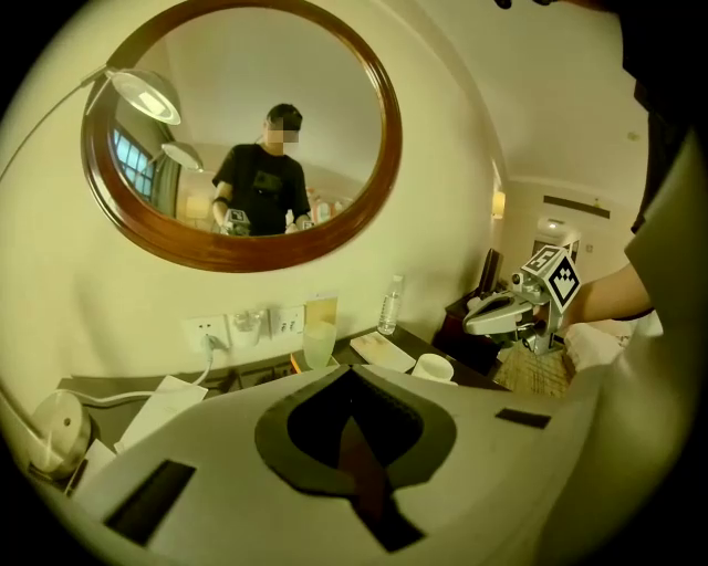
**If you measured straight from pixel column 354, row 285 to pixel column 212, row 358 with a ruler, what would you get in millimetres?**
423 mm

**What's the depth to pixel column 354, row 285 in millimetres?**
522 mm

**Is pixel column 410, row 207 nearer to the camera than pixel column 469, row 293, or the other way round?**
pixel column 410, row 207

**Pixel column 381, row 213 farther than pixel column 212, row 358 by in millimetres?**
217 mm

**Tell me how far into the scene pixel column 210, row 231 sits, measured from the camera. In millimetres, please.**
249 mm

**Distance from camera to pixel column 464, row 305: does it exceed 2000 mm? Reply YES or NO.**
NO

